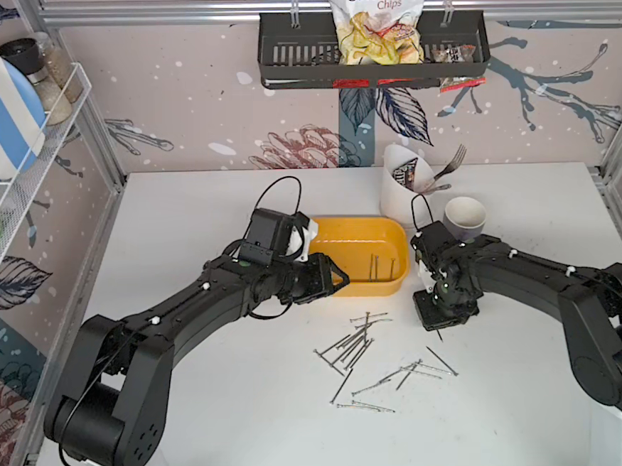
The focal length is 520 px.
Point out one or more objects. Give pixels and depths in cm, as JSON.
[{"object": "steel nail", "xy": [427, 347], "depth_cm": 95.2}, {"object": "steel nail bottom", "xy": [342, 405], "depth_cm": 88.2}, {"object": "steel nail pile", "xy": [342, 356], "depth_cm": 94.2}, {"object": "steel nail long diagonal", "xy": [401, 369], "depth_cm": 92.5}, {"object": "metal fork in cup", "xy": [459, 155], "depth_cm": 106.8}, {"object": "dark lid spice jar", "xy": [34, 55], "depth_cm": 80.4}]
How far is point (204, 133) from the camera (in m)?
1.206
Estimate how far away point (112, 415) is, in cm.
46.6
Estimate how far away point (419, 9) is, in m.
0.869
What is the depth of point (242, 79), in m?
1.109
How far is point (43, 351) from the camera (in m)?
0.986
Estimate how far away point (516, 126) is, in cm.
121.0
